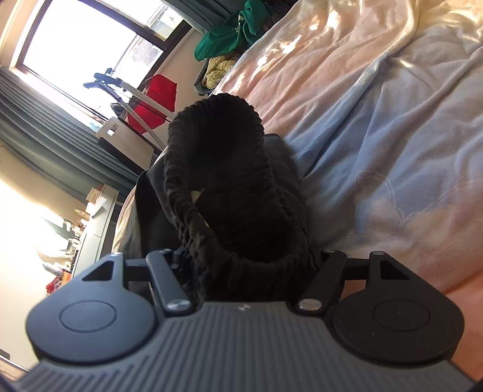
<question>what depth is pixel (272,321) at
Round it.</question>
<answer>5 cm</answer>
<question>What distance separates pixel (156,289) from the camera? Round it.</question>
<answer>6 cm</answer>
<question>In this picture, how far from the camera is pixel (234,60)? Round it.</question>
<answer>126 cm</answer>
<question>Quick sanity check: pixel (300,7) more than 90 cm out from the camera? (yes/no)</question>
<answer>no</answer>
